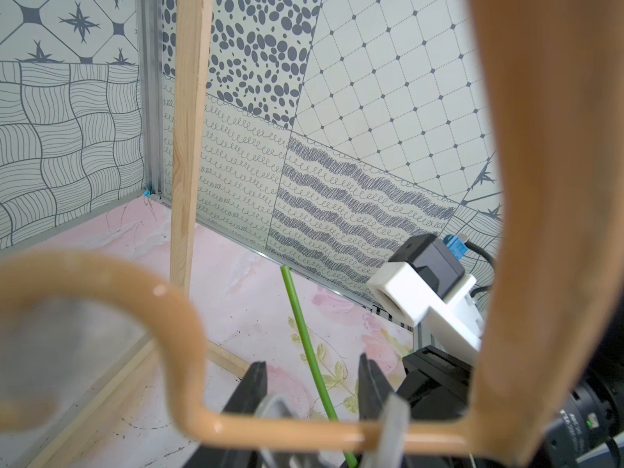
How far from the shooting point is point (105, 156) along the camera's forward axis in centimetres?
56.1

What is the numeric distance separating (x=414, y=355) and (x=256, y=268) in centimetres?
42.6

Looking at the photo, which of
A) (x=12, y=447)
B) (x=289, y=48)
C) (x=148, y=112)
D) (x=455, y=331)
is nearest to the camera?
(x=455, y=331)

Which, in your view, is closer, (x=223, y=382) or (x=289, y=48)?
(x=223, y=382)

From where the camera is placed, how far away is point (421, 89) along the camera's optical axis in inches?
16.83

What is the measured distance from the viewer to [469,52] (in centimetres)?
38.6

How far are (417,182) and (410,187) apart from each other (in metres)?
0.014

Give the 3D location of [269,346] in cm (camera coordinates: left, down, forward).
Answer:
(7.2, 17.8, 45.0)

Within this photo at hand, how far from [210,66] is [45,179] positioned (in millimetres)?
360

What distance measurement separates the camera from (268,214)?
65.0 cm

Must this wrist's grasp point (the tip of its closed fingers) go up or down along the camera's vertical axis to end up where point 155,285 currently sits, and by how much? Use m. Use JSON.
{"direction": "up", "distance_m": 0.036}

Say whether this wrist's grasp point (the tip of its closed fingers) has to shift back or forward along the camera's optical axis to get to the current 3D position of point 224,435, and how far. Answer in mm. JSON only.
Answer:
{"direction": "back", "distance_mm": 32}

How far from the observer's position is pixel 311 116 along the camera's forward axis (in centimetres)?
50.6

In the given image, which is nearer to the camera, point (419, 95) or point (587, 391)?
point (587, 391)

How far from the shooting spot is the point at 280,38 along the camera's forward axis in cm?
46.2

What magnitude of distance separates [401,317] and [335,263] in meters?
0.492

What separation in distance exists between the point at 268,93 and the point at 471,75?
0.354 metres

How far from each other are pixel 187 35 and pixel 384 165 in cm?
38.4

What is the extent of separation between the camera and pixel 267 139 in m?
0.559

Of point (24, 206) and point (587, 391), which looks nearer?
point (587, 391)

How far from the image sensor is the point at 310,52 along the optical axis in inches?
17.94

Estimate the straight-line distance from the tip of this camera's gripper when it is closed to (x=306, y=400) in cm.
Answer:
36.1

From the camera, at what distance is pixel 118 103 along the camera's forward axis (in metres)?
0.542

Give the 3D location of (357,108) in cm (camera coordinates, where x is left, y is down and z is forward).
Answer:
(-8.3, -21.4, 47.2)

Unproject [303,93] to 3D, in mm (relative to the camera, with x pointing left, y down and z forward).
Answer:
(16, -249, 492)

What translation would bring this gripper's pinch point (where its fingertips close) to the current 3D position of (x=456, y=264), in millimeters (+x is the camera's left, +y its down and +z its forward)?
(-86, -32, 59)

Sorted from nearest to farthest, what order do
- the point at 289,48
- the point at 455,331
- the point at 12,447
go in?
1. the point at 455,331
2. the point at 12,447
3. the point at 289,48
